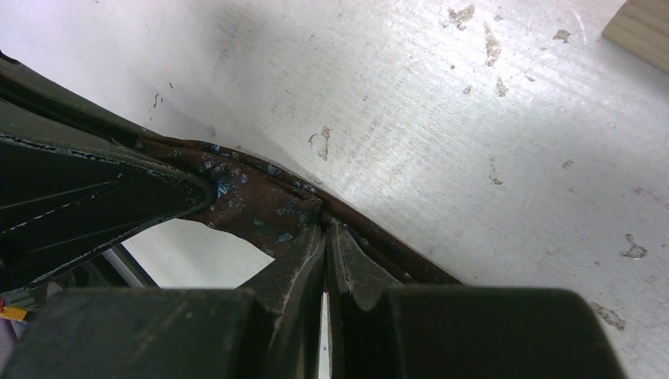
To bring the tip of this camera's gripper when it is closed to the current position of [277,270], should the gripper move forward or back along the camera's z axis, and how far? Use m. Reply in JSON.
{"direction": "back", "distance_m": 0.058}

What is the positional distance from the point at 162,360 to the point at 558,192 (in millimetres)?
125

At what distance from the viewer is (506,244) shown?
12.4 centimetres

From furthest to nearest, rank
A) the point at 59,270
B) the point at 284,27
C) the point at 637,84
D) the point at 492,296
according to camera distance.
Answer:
1. the point at 284,27
2. the point at 59,270
3. the point at 637,84
4. the point at 492,296

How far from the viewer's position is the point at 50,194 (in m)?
0.11

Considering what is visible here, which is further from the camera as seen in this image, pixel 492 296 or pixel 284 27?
pixel 284 27

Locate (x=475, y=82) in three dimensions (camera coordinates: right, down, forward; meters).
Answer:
(0.051, -0.038, 0.122)

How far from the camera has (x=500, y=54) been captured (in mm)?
117

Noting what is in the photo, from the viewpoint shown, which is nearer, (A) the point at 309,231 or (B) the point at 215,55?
(A) the point at 309,231

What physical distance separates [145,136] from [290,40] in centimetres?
7.5

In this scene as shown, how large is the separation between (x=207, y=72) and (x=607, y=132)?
17.6cm

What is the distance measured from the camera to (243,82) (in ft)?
0.56

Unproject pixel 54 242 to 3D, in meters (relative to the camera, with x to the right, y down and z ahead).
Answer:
(-0.101, 0.019, 0.123)

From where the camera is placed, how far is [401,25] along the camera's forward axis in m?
0.13

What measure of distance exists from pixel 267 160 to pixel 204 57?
0.07 meters

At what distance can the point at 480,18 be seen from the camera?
0.12m

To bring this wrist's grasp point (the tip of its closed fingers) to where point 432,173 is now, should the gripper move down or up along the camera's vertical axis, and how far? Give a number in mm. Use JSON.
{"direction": "up", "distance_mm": 24}

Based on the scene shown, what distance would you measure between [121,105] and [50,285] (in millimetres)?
170

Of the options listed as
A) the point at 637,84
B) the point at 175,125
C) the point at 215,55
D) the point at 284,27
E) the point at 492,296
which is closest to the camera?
the point at 492,296

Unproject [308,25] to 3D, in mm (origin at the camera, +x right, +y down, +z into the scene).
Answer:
(-10, -71, 149)

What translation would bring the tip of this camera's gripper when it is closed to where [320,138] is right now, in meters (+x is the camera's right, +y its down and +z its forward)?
(-0.002, -0.041, 0.005)

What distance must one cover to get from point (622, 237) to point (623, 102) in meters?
0.04

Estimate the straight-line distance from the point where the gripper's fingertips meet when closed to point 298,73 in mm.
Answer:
72

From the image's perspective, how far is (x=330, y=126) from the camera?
0.15 m

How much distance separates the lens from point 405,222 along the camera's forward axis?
14.1cm

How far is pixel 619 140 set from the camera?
10.5 cm
